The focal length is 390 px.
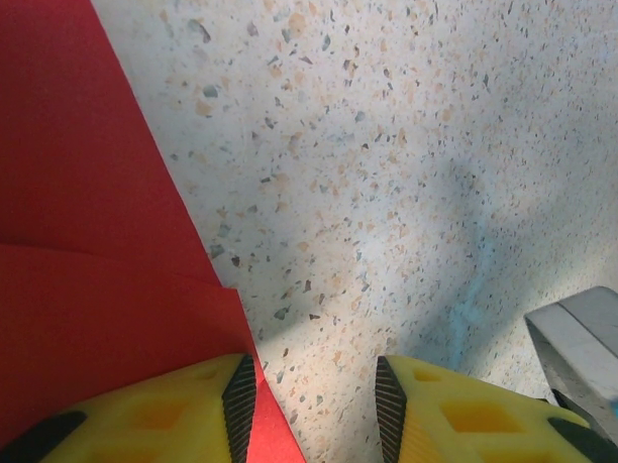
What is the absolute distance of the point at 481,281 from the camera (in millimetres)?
177

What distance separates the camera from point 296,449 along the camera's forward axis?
11.5 cm

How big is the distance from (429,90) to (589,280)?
0.956 feet

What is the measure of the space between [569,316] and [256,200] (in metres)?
0.088

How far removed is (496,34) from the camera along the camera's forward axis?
0.139 meters

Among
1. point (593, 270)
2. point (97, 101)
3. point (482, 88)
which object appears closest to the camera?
point (97, 101)

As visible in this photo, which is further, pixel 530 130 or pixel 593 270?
pixel 593 270

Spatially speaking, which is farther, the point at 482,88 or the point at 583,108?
the point at 583,108

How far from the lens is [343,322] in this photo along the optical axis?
117 millimetres

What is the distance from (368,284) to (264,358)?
0.040m

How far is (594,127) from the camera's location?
238mm

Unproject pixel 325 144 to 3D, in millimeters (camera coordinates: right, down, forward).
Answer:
(4, -21, 97)

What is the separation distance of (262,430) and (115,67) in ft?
0.297

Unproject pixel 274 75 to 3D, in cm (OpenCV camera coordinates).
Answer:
(-0.7, -3.3, 8.3)

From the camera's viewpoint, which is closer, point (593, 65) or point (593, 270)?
point (593, 65)

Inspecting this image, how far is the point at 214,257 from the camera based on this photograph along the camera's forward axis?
83 mm

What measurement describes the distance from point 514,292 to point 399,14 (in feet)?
0.532

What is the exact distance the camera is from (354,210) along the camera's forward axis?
10.9 cm

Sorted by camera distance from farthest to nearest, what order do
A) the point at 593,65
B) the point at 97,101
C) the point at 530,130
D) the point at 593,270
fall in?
the point at 593,270
the point at 593,65
the point at 530,130
the point at 97,101

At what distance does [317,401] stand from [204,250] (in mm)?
64

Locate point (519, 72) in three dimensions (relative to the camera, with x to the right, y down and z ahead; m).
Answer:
(0.085, -0.064, 0.157)

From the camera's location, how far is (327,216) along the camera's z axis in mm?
103

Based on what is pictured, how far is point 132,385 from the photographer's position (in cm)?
7.3
